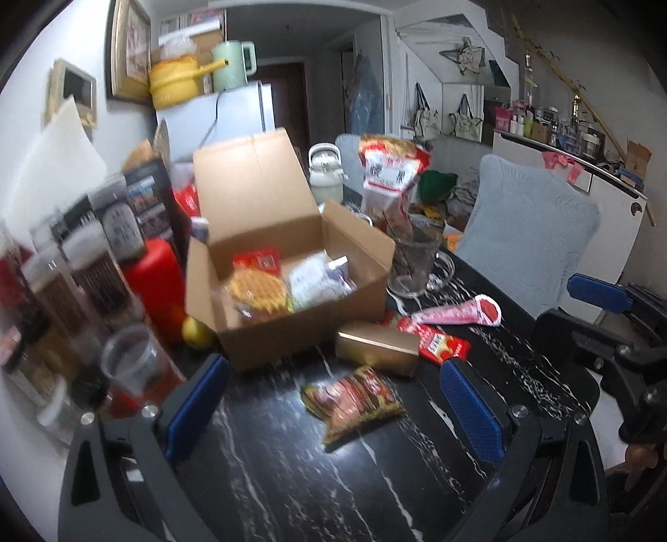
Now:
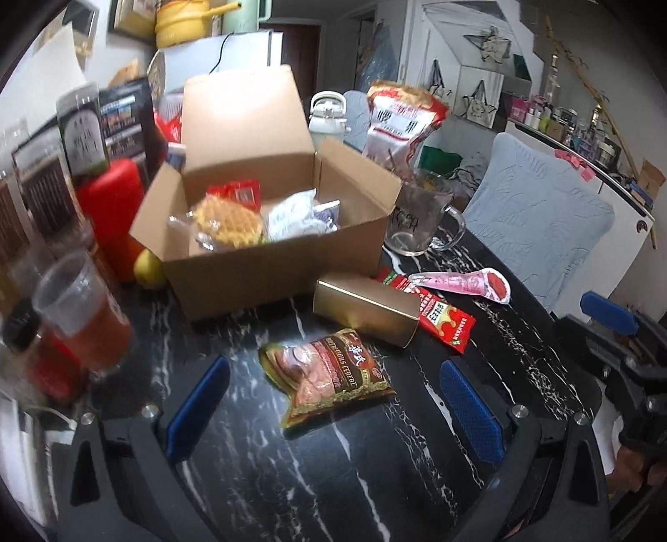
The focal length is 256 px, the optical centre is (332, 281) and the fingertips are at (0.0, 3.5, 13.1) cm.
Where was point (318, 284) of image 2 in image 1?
[338, 335]
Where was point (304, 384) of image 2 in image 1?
[337, 411]
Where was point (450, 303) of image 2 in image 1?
[448, 333]
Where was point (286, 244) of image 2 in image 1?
[311, 309]
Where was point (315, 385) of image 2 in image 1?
[344, 411]
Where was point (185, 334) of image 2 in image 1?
[236, 383]
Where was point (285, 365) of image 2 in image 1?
[321, 400]
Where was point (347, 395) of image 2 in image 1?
[369, 416]
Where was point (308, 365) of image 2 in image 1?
[338, 397]
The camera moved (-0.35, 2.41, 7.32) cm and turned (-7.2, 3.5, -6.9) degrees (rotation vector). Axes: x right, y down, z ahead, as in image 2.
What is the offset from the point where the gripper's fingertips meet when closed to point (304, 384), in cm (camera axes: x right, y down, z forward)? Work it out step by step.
In image 1: (337, 411)
Lens distortion: too large to triangulate
Depth by eye: about 18.3 cm
Right of the camera: about -2.1 cm
Down from the camera: about 7.8 cm
From the fingertips = (right, down, depth) - fingertips = (-2.1, 7.8, 18.3) - (0.0, 3.5, 13.1) = (-2.1, 4.3, 5.2) cm
Between the fingers? no
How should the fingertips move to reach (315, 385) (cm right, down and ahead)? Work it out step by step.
In image 1: (344, 411)
Lens distortion: too large to triangulate
Depth by eye: about 18.3 cm
Right of the camera: about -1.3 cm
Down from the camera: about 7.9 cm
From the fingertips = (right, down, depth) - fingertips = (-1.3, 7.9, 18.3) - (0.0, 3.5, 13.1) = (-1.3, 4.4, 5.2) cm
Between the fingers? no
